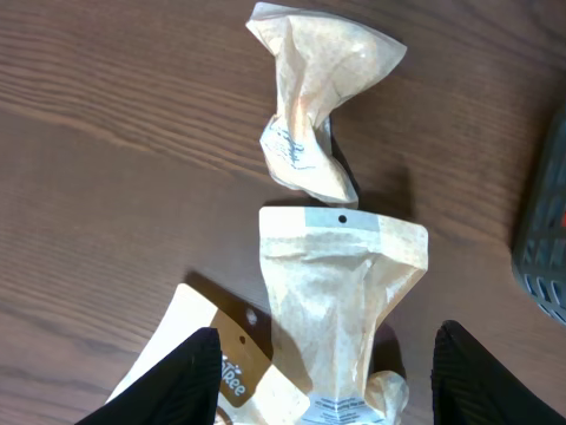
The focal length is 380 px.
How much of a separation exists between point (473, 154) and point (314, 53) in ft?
0.594

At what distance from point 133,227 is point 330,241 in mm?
194

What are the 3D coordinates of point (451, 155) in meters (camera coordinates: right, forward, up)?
(0.164, 0.365, 0.056)

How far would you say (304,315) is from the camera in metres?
0.341

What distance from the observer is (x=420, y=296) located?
1.181 feet

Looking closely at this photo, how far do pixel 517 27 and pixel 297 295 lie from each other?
34.1cm

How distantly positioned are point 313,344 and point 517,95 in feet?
1.018

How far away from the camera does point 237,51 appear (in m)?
0.387

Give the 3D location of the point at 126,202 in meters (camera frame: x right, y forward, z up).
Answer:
(-0.154, 0.386, 0.010)

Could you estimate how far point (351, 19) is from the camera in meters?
0.380

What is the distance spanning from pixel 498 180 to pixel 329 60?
198 millimetres

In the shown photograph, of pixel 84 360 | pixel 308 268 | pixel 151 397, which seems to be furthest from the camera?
pixel 84 360

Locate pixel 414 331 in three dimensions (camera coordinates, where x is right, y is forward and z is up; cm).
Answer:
(12.6, 35.8, -11.3)

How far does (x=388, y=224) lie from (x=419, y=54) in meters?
0.184

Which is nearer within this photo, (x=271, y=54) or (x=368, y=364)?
(x=368, y=364)

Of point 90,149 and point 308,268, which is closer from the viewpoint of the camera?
point 308,268

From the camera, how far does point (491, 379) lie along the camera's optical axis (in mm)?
66

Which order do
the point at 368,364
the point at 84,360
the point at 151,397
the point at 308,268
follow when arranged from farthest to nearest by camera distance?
the point at 84,360 > the point at 308,268 > the point at 368,364 > the point at 151,397

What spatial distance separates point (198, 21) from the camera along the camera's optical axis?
0.392m

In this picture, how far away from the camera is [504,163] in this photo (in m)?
0.361

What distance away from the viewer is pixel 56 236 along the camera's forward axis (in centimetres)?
39.0

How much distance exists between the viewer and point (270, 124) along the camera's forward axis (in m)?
0.318
